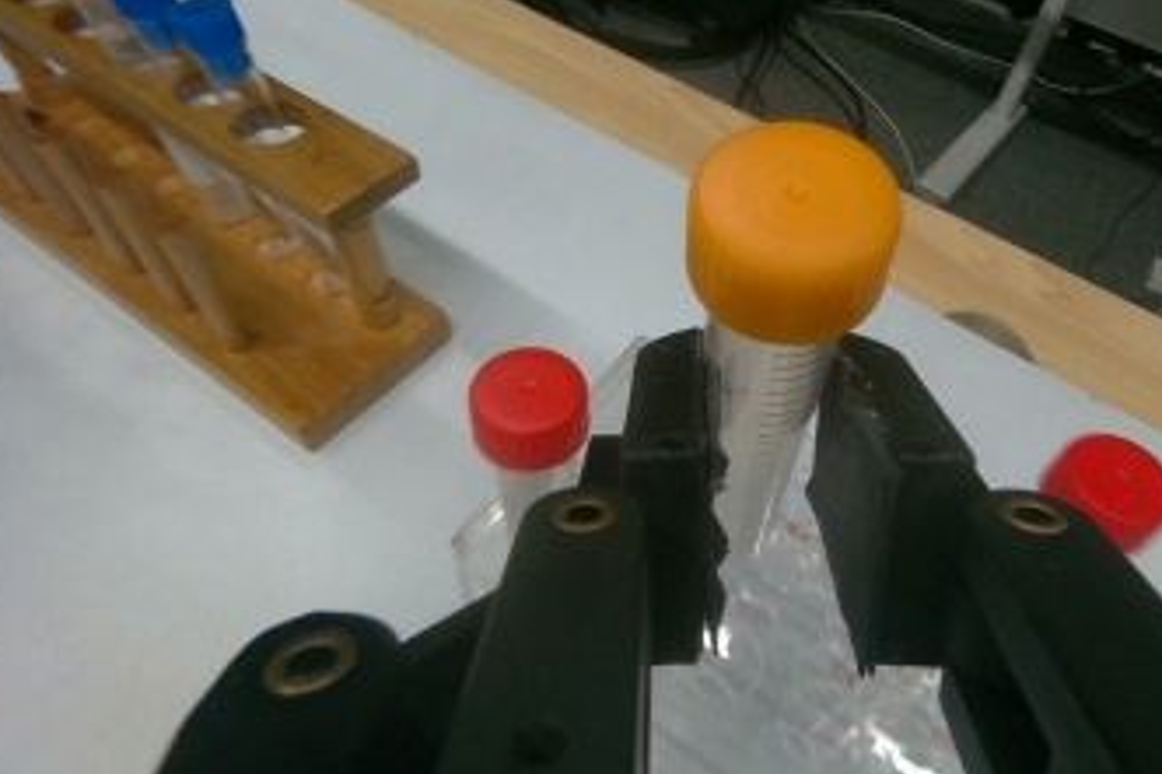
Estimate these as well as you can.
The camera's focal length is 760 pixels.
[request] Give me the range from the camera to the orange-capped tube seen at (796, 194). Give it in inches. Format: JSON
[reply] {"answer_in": 2.8}
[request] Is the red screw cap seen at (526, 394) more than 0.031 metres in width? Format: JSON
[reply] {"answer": false}
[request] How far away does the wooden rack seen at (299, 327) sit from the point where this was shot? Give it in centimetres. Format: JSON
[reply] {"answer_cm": 27.5}
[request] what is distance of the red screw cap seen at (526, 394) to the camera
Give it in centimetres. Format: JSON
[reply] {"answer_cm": 13.2}
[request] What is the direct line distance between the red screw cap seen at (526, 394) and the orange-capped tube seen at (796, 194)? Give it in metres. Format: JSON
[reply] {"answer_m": 0.075}
